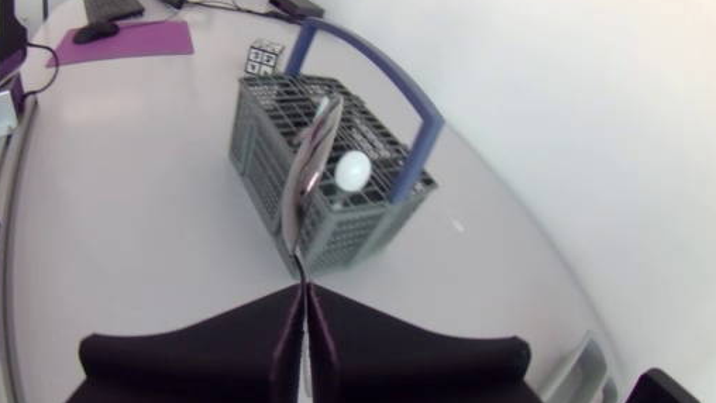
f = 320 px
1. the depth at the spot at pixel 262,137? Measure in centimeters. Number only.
32.4
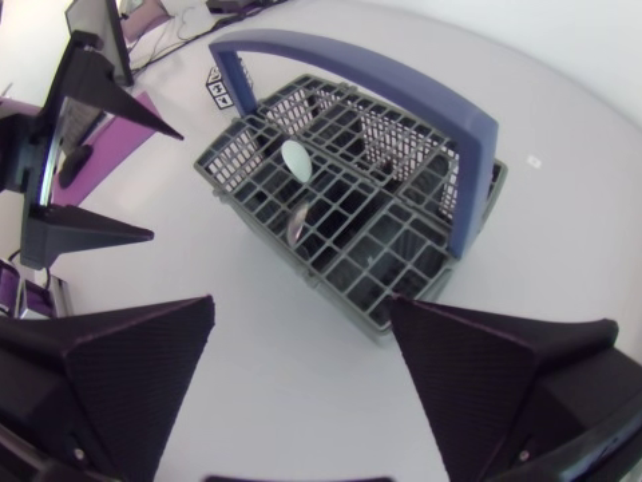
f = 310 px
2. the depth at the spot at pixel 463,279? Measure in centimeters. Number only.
27.3
